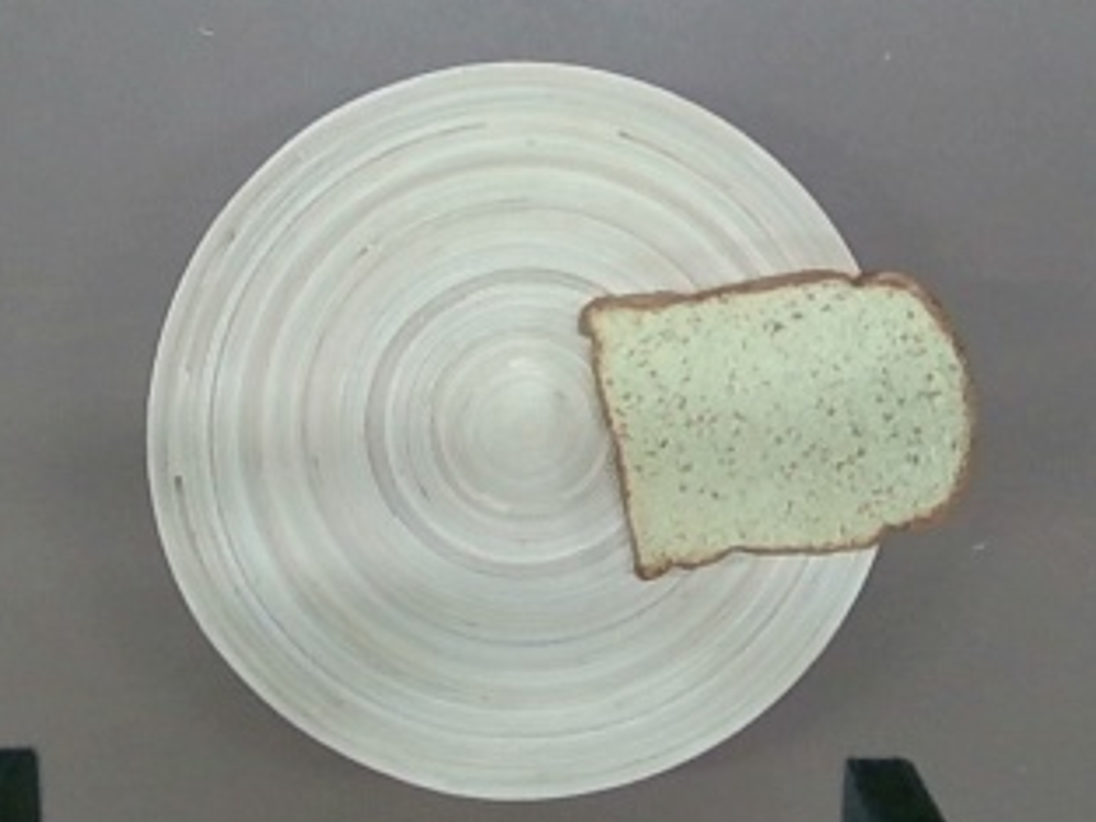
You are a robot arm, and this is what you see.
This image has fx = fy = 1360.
### Is the bread more than 0.28 meters in width? Write 1 for yes and 0 for no.
0

### Need depth of the plate from the camera. (in m)
0.569

